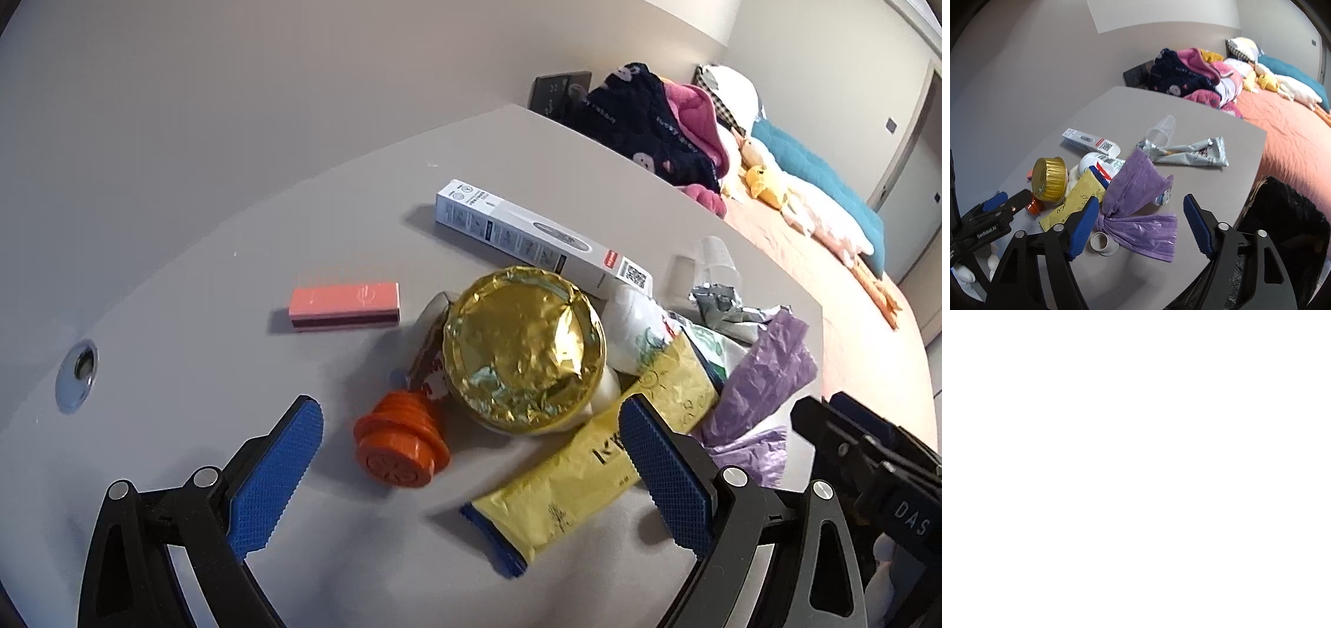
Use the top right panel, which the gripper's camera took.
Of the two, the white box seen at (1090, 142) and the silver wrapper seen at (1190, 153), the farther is the white box.
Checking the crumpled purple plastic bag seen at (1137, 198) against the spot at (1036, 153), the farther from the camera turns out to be the spot at (1036, 153).
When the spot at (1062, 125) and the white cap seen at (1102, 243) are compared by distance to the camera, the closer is the white cap seen at (1102, 243).
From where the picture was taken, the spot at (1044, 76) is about 29.2 centimetres away.
